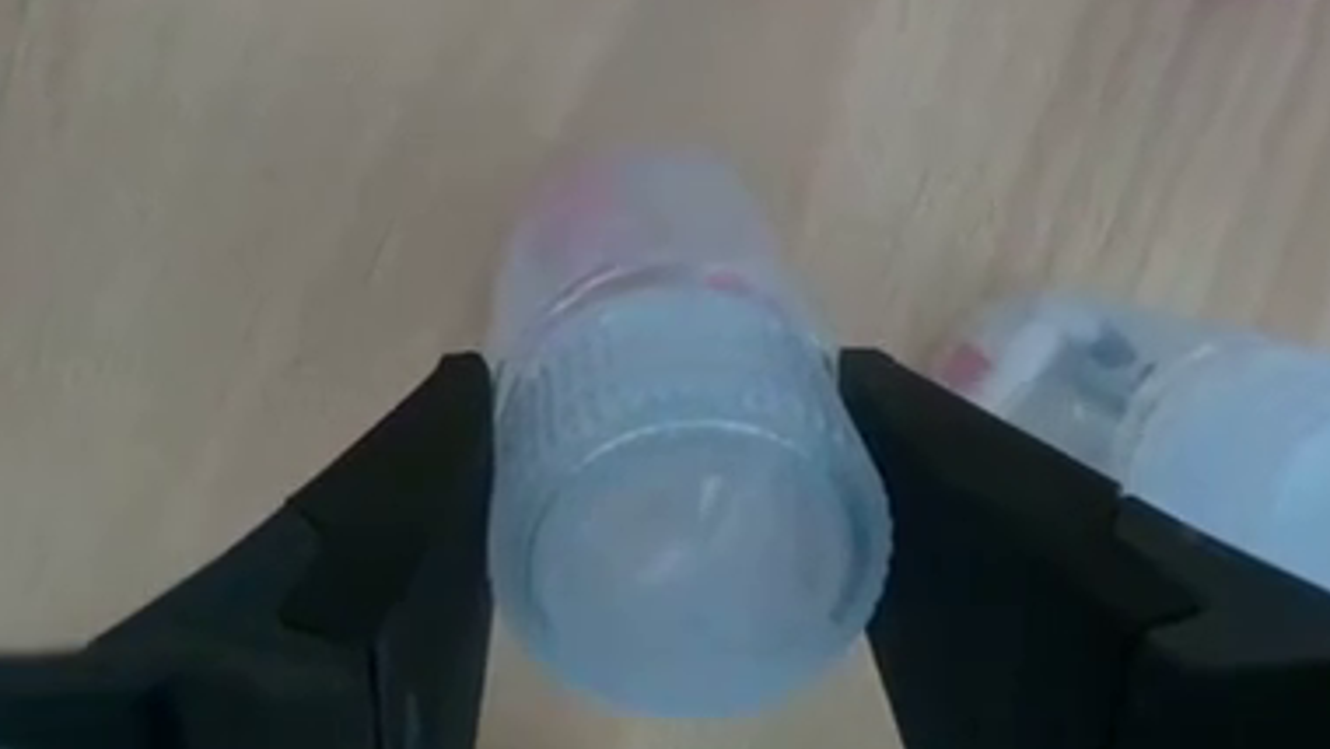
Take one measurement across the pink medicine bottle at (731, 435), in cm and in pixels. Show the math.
Physical size ≈ 2.9 cm
Edge pixels: (495, 435), (859, 435)
Size in the image = 859 − 495 = 364 px
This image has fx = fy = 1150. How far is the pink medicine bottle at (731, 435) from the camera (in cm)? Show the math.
Distance from the camera = focal length × physical size / size in the image = 1150 × 2.9 / 364 = 9.2 cm
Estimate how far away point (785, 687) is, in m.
0.089
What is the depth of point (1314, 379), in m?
0.111
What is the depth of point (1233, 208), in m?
0.169
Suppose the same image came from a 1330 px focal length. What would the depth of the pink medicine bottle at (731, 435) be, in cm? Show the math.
Distance from the camera = focal length × physical size / size in the image = 1330 × 2.9 / 364 = 10.6 cm
